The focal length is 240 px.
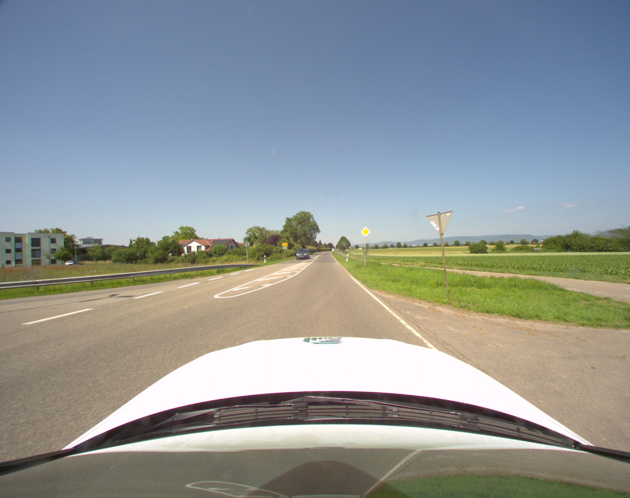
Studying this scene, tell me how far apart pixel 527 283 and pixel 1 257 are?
99.6 meters

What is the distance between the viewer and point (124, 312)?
21.6 feet

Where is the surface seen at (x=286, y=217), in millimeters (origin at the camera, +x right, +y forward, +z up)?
(-11024, 79546, 9950)

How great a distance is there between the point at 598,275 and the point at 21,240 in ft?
340

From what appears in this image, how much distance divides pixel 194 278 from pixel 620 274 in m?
24.7

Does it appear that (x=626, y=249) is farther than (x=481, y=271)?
Yes

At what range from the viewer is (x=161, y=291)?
1055cm

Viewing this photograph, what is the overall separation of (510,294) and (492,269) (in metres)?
11.7

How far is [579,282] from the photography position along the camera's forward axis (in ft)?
38.3

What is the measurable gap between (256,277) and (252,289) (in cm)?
509

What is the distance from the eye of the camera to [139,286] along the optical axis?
13301mm

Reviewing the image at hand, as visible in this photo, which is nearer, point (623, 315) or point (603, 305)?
point (623, 315)

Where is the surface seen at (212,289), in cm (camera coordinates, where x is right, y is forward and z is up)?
(-462, 1015, -180)

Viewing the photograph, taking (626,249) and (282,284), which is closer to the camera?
(282,284)

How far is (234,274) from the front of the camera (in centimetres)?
1786

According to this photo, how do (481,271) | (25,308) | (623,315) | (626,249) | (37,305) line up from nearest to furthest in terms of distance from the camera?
(623,315) → (25,308) → (37,305) → (481,271) → (626,249)

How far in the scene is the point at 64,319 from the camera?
6093 mm

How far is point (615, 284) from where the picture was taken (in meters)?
10.9

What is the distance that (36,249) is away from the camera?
62306 millimetres

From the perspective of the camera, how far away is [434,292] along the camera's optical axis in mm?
7777

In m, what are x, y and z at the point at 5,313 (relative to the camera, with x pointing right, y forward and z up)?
(-9.58, 7.20, -1.99)

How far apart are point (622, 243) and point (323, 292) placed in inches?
3361

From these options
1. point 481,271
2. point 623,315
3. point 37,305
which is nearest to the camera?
point 623,315
